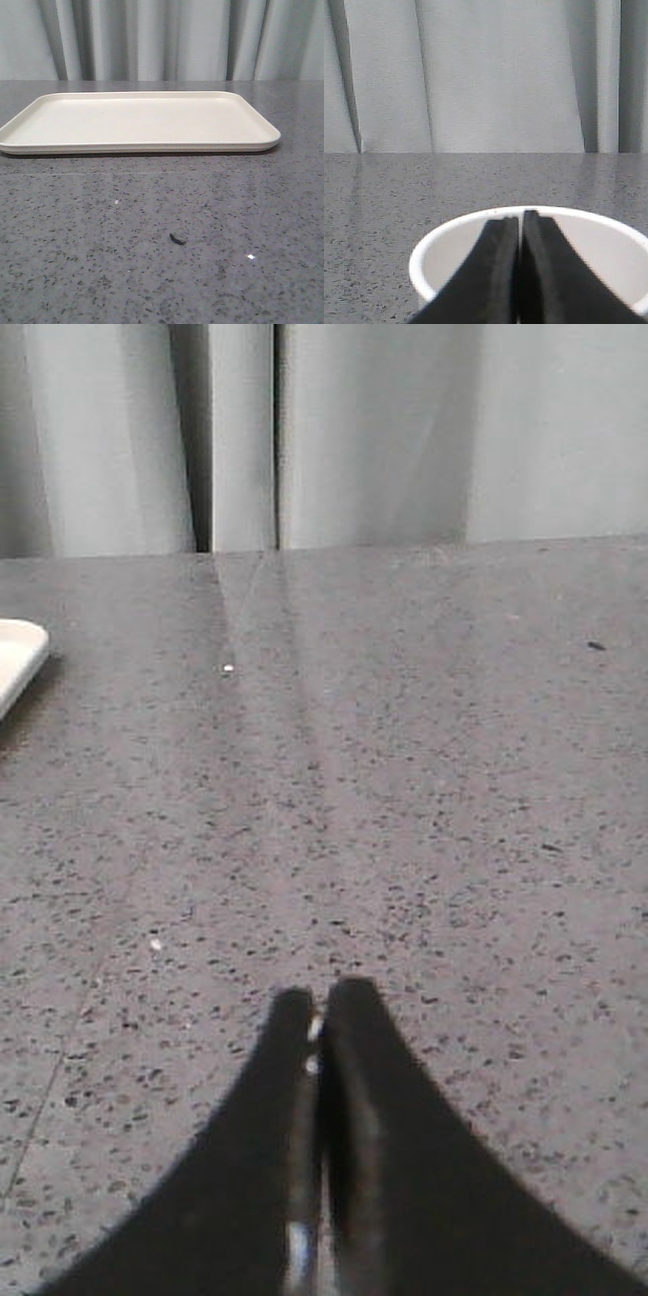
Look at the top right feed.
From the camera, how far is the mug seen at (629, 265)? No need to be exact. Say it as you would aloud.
Two hundred eight millimetres.
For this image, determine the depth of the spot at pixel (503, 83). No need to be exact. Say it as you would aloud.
Six hundred fifteen millimetres.
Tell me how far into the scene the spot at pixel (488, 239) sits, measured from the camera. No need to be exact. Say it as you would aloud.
One hundred eight millimetres.
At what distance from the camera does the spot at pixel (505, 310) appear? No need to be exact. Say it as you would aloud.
Eighty-six millimetres.
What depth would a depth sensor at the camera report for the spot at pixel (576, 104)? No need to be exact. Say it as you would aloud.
Six hundred twenty-eight millimetres.
